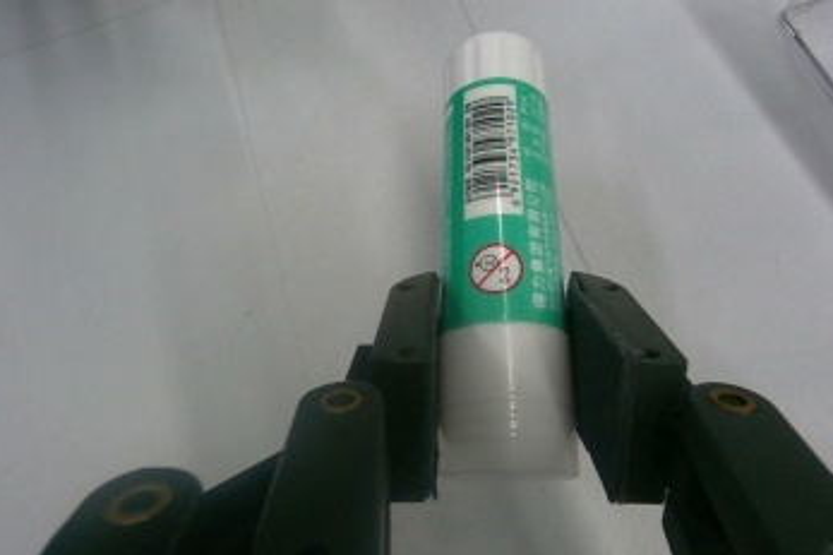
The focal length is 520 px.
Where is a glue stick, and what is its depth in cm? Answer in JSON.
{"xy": [505, 373], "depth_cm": 8.6}
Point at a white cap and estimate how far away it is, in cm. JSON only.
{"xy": [502, 51], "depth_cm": 11.6}
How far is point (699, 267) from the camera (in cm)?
15.6
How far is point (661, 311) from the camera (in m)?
0.153
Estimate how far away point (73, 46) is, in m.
0.208
